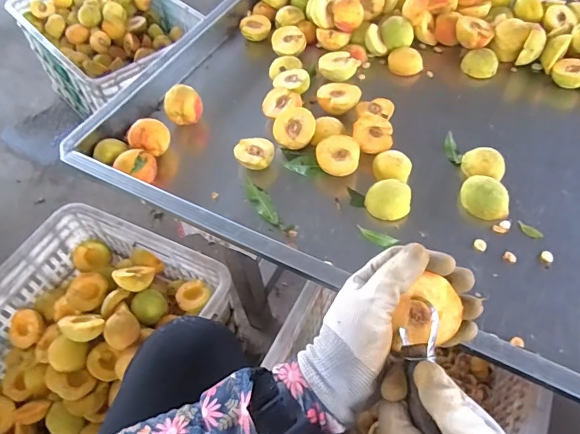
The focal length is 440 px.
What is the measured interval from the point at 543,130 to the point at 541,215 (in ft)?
0.61

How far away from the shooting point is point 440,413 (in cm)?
28.3

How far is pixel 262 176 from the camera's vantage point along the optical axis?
666 millimetres

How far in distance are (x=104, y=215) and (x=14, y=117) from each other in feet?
2.85

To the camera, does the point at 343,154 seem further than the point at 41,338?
No

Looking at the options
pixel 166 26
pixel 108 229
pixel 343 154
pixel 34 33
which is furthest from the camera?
pixel 166 26

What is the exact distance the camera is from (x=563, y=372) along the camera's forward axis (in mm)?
420

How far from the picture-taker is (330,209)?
610mm

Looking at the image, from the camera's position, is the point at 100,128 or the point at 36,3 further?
the point at 36,3

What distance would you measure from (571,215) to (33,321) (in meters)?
0.83

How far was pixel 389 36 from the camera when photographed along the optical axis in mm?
770

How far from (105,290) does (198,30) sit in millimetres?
491

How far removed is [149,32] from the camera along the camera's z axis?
1.23 meters

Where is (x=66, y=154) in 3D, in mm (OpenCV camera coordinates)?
(-312, -88, 617)

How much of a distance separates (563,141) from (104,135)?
70.2 centimetres

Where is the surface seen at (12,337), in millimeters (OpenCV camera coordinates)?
(-480, 208, 764)

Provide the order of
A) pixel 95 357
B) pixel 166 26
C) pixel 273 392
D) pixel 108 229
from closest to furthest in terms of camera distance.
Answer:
pixel 273 392, pixel 95 357, pixel 108 229, pixel 166 26

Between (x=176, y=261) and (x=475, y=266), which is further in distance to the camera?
(x=176, y=261)

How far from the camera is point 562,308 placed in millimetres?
508

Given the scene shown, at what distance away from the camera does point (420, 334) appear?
0.33 metres

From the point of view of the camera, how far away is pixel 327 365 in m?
0.31

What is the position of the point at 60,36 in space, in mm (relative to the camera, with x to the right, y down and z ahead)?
(-624, -490, 1200)

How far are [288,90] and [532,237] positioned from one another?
1.341 ft
